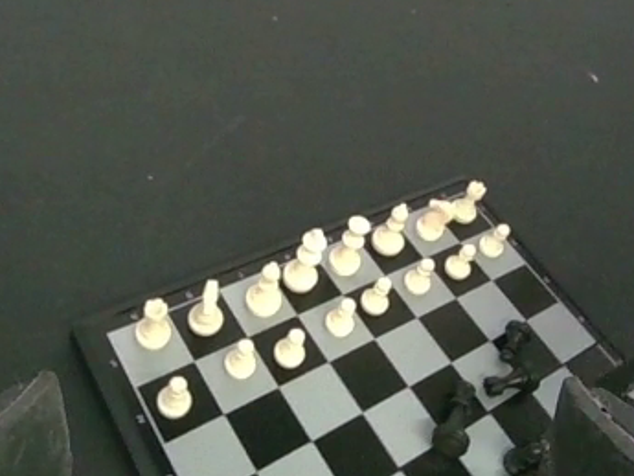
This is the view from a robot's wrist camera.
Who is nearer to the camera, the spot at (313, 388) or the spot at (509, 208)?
the spot at (313, 388)
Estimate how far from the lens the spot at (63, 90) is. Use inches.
approx. 19.0 inches
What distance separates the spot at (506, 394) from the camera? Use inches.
approx. 15.8 inches
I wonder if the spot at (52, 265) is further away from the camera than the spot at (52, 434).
yes
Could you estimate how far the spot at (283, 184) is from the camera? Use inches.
approx. 18.8 inches
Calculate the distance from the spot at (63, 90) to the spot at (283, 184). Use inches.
approx. 6.5 inches
